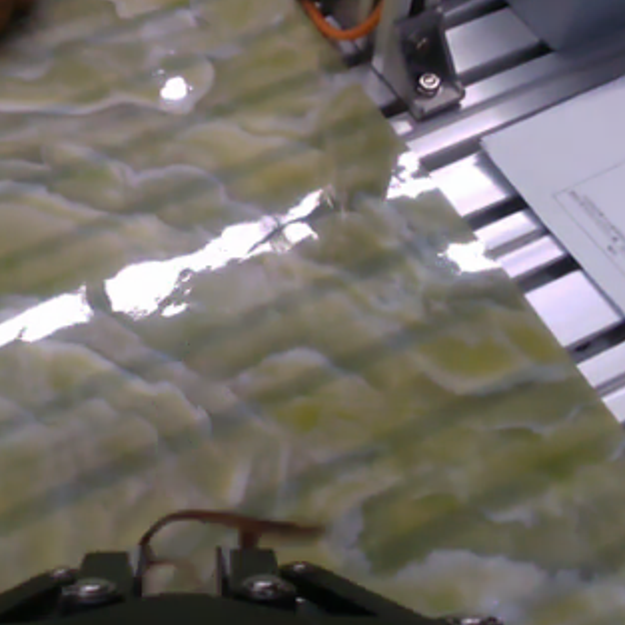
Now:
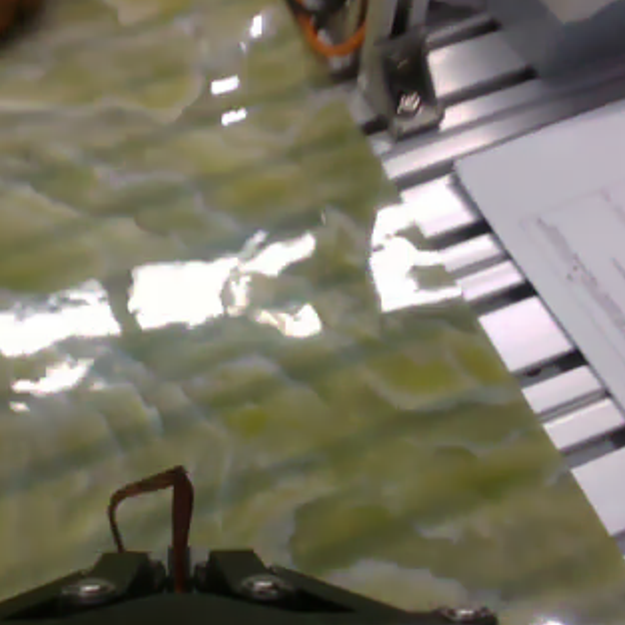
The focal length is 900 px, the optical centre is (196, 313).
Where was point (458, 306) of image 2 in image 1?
[502, 284]
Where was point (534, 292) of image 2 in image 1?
[576, 266]
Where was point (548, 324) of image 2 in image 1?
[594, 297]
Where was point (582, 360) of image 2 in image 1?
out of view
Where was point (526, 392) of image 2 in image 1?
[581, 367]
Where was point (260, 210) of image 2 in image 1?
[286, 199]
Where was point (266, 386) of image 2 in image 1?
[315, 378]
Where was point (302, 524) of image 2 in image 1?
[370, 518]
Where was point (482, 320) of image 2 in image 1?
[528, 297]
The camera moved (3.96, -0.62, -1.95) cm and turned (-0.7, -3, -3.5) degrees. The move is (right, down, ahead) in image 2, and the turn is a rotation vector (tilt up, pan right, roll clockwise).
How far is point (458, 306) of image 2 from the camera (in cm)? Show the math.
In image 1: (502, 284)
Lens distortion: small
With the camera's turn undone = (502, 284) rotated by (0.7, 3, 3.5) degrees = (557, 293)
Shift in x = 557 - 458 = 99 px
Pixels from centre = 557 - 196 = 361 px
Depth = (focal length * move right - pixels from centre * move ahead) / shift = (900 * 3.96 - 361 * (-1.95)) / 99 = (3564 - (-703.95)) / 99 = 4267.95 / 99 = 43.1 cm
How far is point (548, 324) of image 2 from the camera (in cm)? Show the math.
In image 1: (594, 297)
Lens distortion: small
With the camera's turn undone = (594, 297) rotated by (0.7, 3, 3.5) degrees = (652, 312)
Shift in x = 652 - 548 = 104 px
Pixels from centre = 652 - 196 = 456 px
Depth = (focal length * move right - pixels from centre * move ahead) / shift = (900 * 3.96 - 456 * (-1.95)) / 104 = (3564 - (-889.2)) / 104 = 4453.2 / 104 = 42.8 cm
